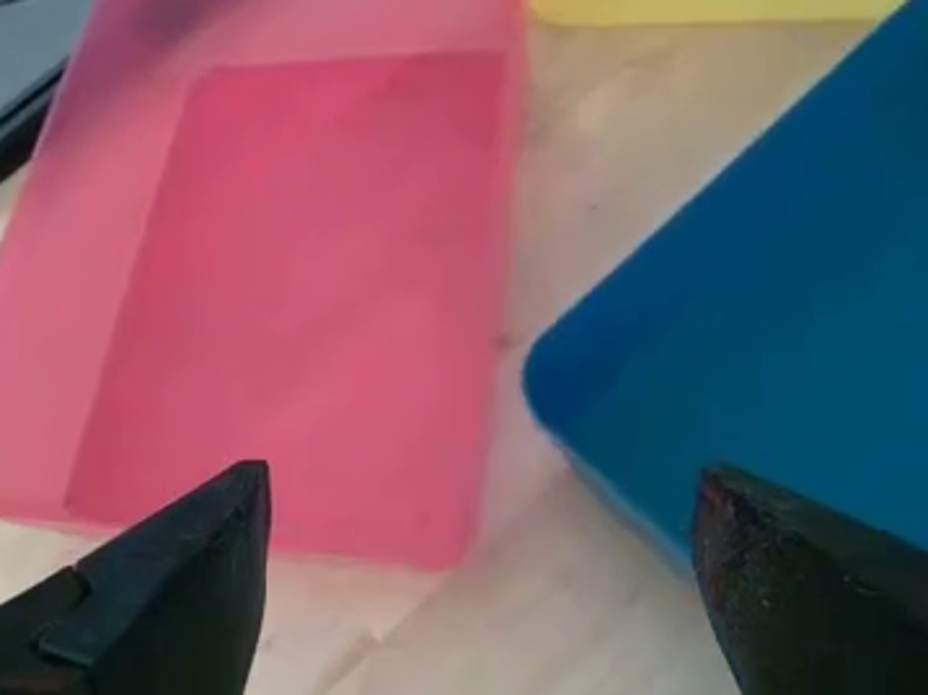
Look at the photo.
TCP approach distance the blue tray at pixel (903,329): 17.2cm
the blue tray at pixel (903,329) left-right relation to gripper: right
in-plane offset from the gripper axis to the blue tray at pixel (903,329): 16.2cm to the right / 3.7cm down
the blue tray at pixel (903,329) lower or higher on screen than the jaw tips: higher
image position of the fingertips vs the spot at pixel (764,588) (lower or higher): higher
